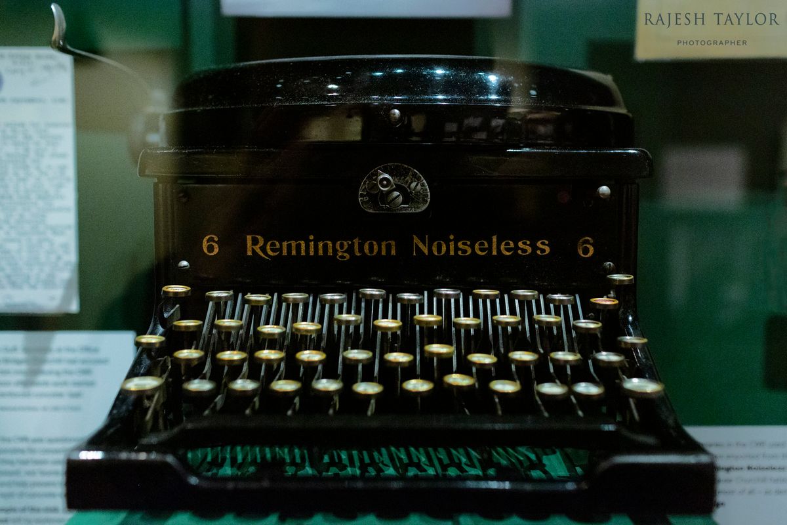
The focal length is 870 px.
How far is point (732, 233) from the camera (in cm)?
58.0
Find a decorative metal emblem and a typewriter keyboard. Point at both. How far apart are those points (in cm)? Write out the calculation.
Decorative metal emblem: pixel (393, 189), depth ≈ 43.0 cm
Typewriter keyboard: pixel (393, 358), depth ≈ 39.5 cm
Difference in the image plane ≈ 8.0 cm
Depth difference = 43.0 − 39.5 = 3.5 cm
Straight-line distance = √(difference in the image plane² + depth difference²) = √(8.0² + 3.5²) = 8.7 cm
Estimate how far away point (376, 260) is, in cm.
44.4
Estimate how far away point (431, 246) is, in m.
0.442
